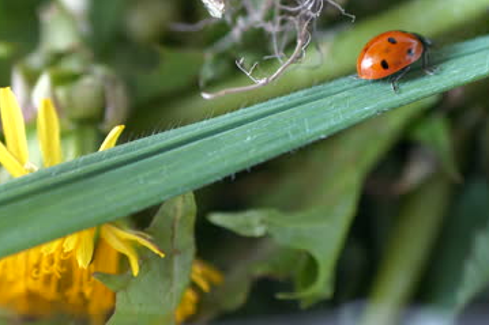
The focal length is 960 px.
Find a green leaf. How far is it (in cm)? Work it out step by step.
Location: (316, 201)
Edge pixels: (229, 308), (431, 98)
Size in pixels = sqrt((431 - 229)^2 + (308 - 98)^2) = 291 px
Actual size: about 3.5 cm
Depth = focal length * actual size / size in pixels = 960 * 3.5 / 291 = 11.5 cm
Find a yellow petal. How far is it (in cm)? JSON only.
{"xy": [12, 125], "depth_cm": 8.8}
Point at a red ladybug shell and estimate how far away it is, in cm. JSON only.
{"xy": [388, 55], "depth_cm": 9.2}
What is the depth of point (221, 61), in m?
0.113
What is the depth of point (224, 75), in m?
0.115
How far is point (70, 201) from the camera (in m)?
0.076
